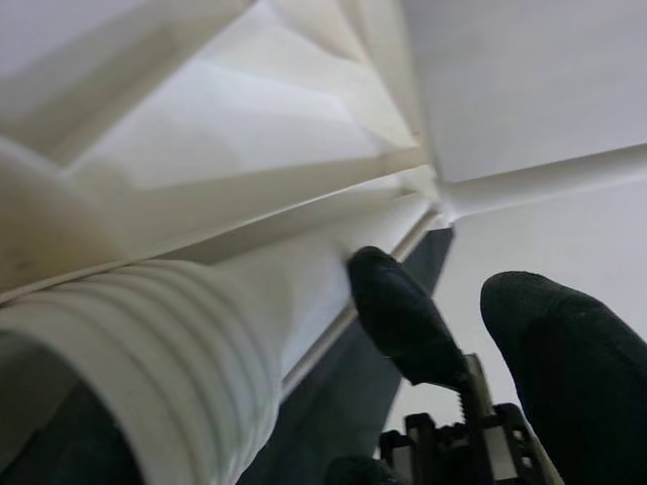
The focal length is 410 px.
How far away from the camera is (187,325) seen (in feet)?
0.241

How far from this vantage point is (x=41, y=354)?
0.068 m

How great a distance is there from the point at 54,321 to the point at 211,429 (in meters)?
0.031

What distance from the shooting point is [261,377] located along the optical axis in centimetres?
8.3

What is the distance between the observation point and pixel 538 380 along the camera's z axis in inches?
2.89

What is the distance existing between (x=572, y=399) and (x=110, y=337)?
0.248ft

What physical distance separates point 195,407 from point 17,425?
0.034 metres

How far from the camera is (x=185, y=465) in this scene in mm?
64

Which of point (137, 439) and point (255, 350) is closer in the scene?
point (137, 439)

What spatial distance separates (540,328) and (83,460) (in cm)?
7.9

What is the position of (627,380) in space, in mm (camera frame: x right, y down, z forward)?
(46, 21, 64)

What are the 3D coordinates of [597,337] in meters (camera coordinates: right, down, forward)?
(0.047, 0.017, 0.072)

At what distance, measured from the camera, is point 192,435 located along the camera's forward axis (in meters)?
0.066

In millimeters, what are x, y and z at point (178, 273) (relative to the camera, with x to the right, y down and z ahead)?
(-30, 6, 81)

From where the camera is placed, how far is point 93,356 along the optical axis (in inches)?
2.46

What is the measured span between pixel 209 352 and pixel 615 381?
0.067 meters

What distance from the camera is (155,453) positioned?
0.061 meters

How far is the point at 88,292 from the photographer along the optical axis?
71 mm

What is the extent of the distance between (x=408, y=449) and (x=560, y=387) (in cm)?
9.9

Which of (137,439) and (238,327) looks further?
(238,327)
